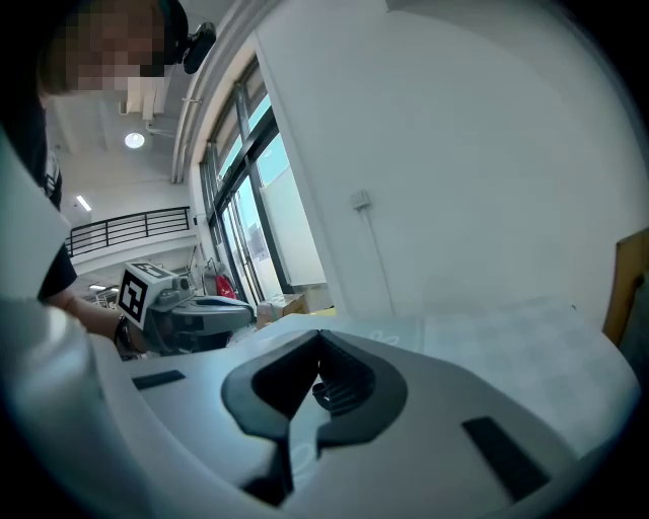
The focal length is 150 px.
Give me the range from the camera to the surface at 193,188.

3.129 metres

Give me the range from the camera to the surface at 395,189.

0.642 metres

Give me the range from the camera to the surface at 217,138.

2.741 metres

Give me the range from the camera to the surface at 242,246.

2.294 metres

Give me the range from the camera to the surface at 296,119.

0.861 metres

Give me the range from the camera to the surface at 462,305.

0.552 metres

